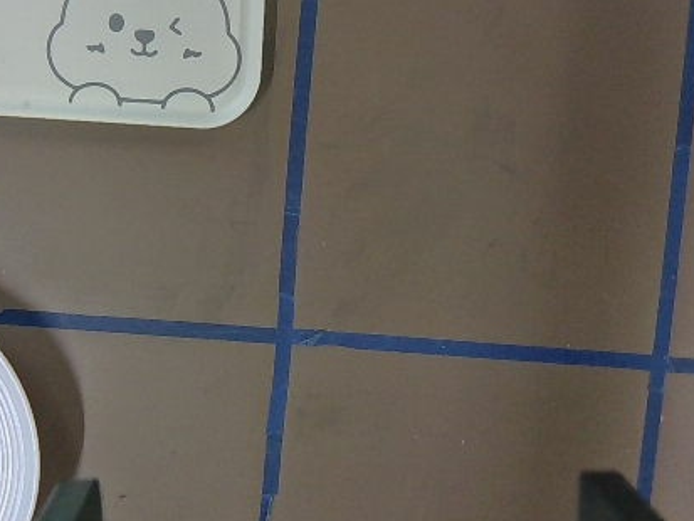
[request] Report the depth value at the surface at (654, 343). [inches]
[reply] 20.4 in
[request] camera to the surface at (486, 143) distance pls
[inches]
[reply] 19.3 in
[request] Would you say the surface at (14, 454) sits under 9 in away from the camera?
[reply] No
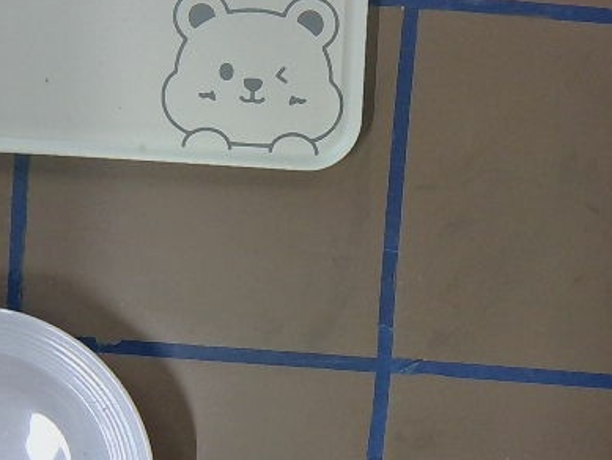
[request] Report the depth value at the surface at (302, 328). [inches]
[reply] 19.2 in
[request] camera to the surface at (499, 224) distance pls
[inches]
[reply] 18.7 in
[request] Would you say the surface at (559, 284) sits under 30 in away from the camera?
[reply] Yes
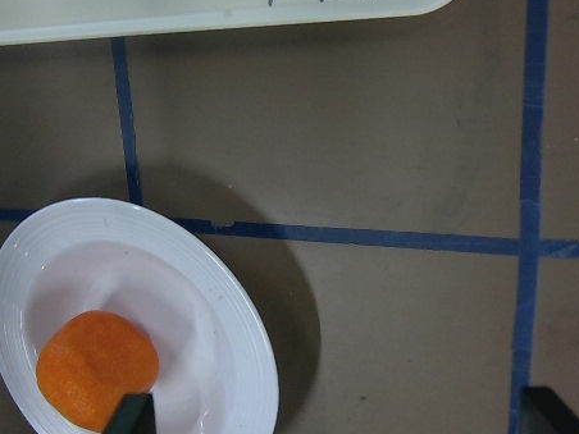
[request] Report the depth value at the surface at (409, 117). [inches]
[reply] 12.7 in
[request] camera to the surface at (240, 277) distance pls
[inches]
[reply] 15.4 in
[request] Would you say the surface at (121, 287) sits under 10 in away from the camera?
[reply] No
